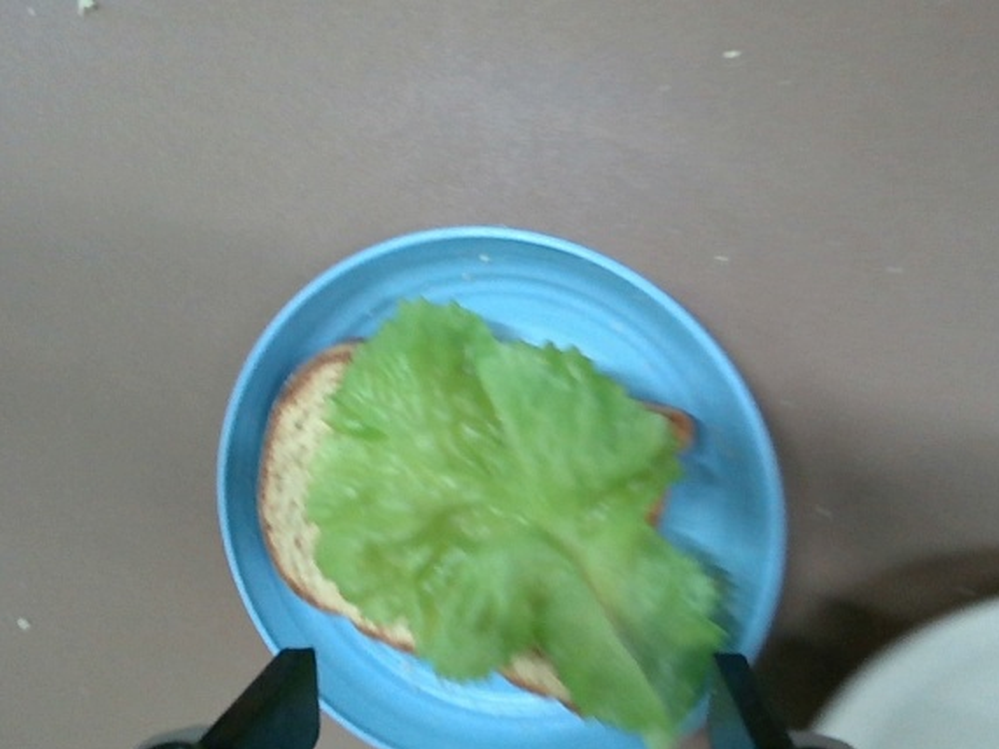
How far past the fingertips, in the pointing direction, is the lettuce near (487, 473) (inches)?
2.1 inches
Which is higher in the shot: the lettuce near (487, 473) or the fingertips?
The lettuce near (487, 473)
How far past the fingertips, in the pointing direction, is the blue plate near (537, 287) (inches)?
2.7 inches
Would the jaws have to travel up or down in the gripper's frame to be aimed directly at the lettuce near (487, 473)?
Up
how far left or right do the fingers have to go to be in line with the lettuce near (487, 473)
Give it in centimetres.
Left 1.3 centimetres
